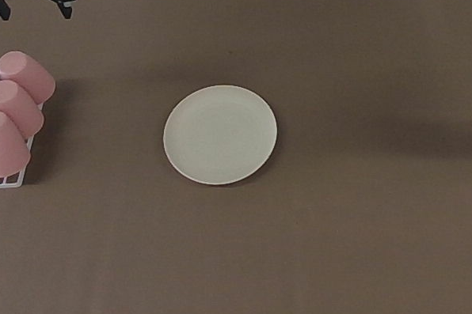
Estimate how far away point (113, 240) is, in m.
0.872
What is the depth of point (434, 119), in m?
1.038
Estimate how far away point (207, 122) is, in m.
1.010
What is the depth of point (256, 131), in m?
0.998
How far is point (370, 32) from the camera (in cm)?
117.3
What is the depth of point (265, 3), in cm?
122.2
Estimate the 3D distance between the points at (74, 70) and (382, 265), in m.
0.772
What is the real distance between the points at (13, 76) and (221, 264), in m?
0.511
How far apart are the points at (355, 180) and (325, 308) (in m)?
0.240
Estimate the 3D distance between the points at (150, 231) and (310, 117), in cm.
38.4
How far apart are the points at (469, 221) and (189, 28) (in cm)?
74.5
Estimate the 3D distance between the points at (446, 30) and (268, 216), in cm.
62.1
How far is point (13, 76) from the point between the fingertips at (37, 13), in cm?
21.1
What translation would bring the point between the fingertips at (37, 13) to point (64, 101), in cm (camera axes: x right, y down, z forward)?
-9.7, 14.5, 29.3
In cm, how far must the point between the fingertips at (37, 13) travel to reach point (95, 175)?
34.6
